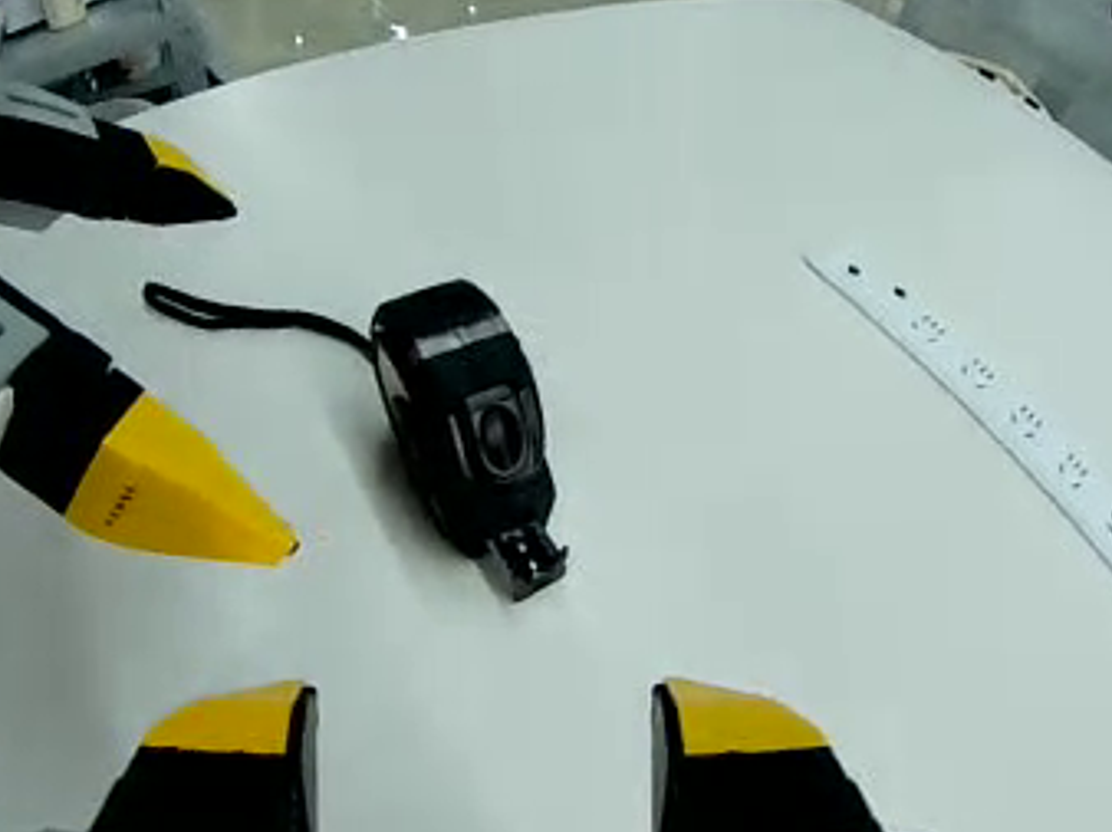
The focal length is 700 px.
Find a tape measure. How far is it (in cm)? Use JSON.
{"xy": [475, 432], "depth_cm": 23.6}
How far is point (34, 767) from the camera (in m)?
0.20
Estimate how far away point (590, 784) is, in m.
0.21
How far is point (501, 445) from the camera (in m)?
0.24
